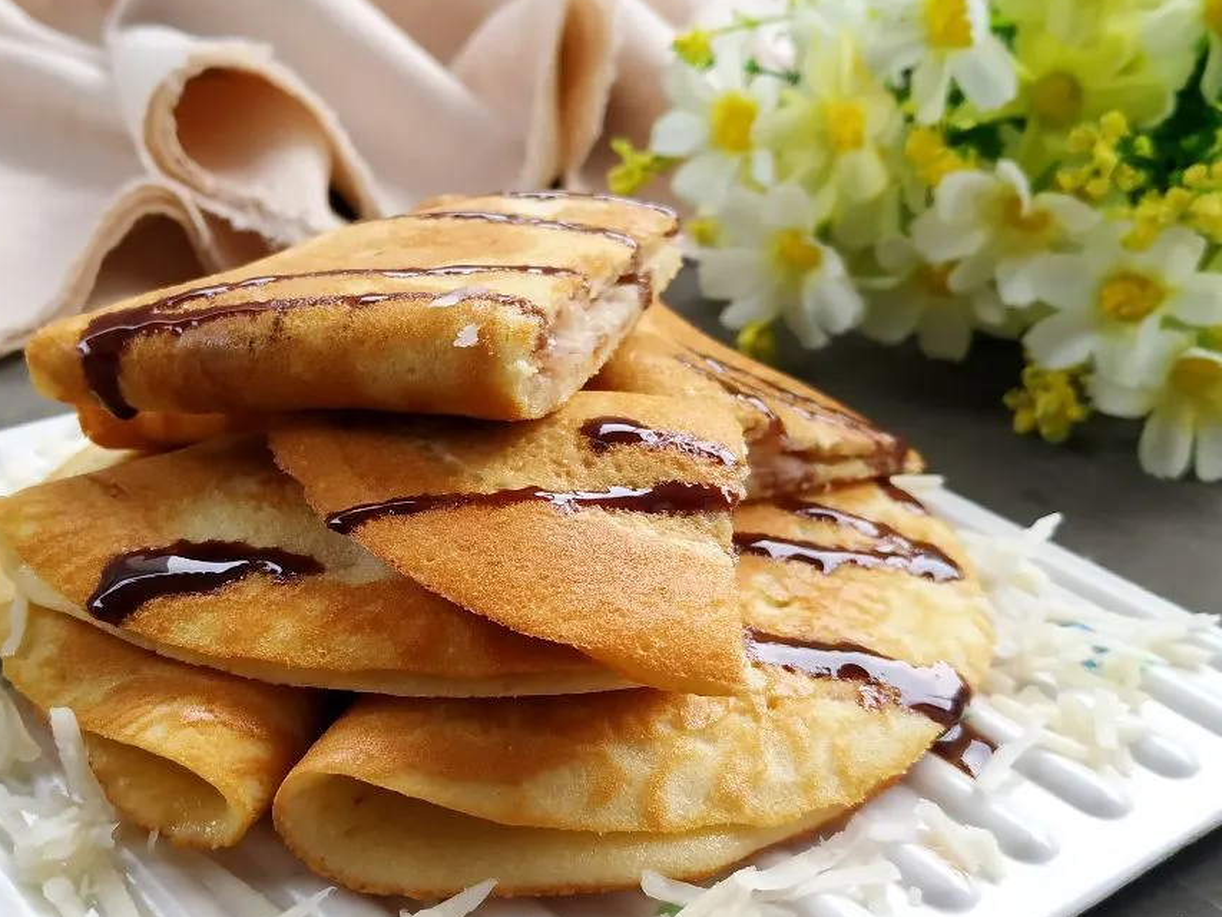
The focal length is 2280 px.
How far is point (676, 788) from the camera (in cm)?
33.3
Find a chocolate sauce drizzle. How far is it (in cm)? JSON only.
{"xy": [557, 500], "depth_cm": 33.9}
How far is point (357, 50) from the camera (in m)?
0.621
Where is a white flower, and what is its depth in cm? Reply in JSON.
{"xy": [947, 10], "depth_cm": 46.5}
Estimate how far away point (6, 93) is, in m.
0.602
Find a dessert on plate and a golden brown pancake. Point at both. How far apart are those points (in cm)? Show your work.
Dessert on plate: at (477, 568), depth ≈ 32.6 cm
Golden brown pancake: at (668, 750), depth ≈ 33.6 cm
Offset across the image ≈ 3.9 cm
Depth offset = 33.6 − 32.6 = 1.0 cm
Total distance = √(offset across the image² + depth offset²) = √(3.9² + 1.0²) = 4.0 cm
